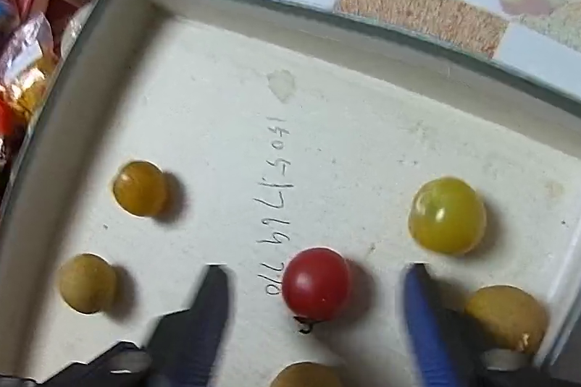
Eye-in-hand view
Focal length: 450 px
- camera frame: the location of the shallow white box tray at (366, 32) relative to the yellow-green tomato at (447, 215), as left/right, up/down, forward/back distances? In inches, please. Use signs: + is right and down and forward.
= [-0.8, -2.1, 0.4]
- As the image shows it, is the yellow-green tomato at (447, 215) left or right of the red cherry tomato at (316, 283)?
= right
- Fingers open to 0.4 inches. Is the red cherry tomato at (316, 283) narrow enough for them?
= no
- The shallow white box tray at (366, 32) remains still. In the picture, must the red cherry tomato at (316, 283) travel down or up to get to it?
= up
